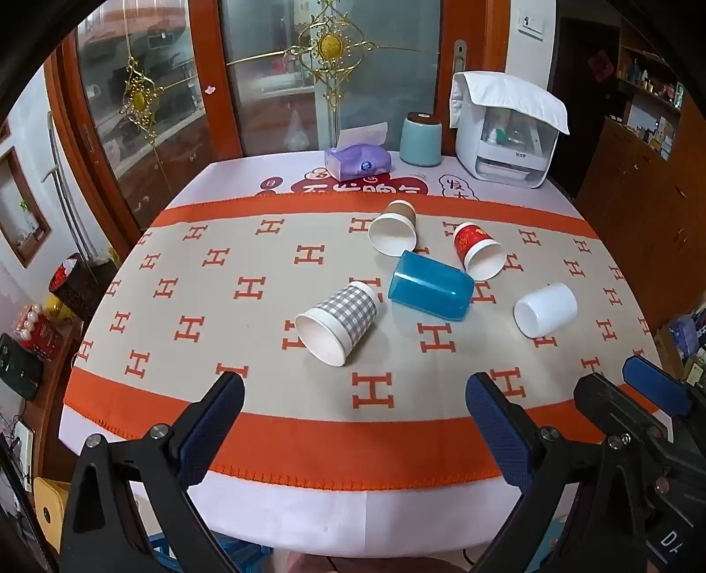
**Question:** Say the depth of point (445, 329). I need it in meters. Tell me briefly.
**Answer:** Its depth is about 0.343 m.

**Question:** What depth does the camera see point (510, 370) at, in meters? Tell me briefly.
**Answer:** The depth is 0.301 m.

**Question:** What is the distance between the camera and point (248, 394), in meters? Tell me briefly.
**Answer:** Somewhere near 0.292 m.

**Question:** Of point (330, 507) and point (451, 109), which sits deeper in the scene? Tell me briefly.
**Answer:** The more distant is point (451, 109).

**Question:** Straight-line distance, point (200, 491) to point (510, 370), in meters? Tell me briefly.
**Answer:** Around 0.405 m, point to point.

